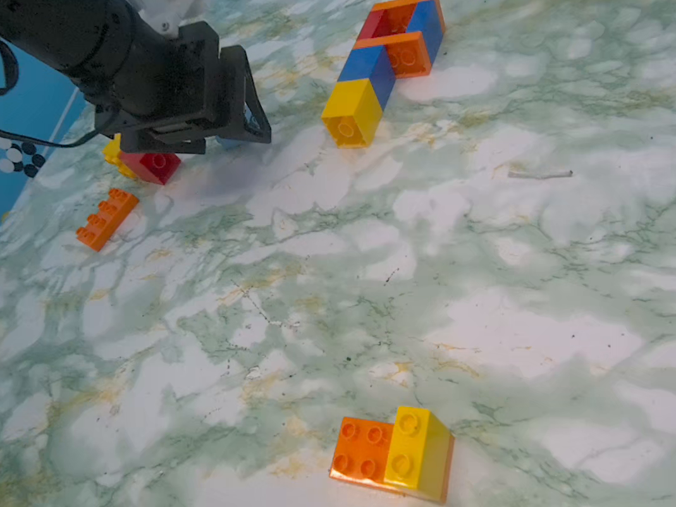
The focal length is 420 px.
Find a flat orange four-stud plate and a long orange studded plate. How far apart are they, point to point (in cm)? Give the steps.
Flat orange four-stud plate: pixel (361, 451), depth ≈ 21.3 cm
Long orange studded plate: pixel (107, 217), depth ≈ 42.5 cm
Difference in the image plane ≈ 31.2 cm
Depth difference = 42.5 - 21.3 = 21.2 cm
Straight-line distance = √(difference in the image plane² + depth difference²) = √(31.2² + 21.2²) = 37.7 cm
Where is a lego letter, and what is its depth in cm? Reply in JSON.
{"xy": [385, 61], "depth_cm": 36.4}
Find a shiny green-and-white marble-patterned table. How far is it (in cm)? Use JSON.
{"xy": [614, 269], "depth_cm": 23.8}
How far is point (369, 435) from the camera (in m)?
0.21
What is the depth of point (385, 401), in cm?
24.7
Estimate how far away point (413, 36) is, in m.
0.35
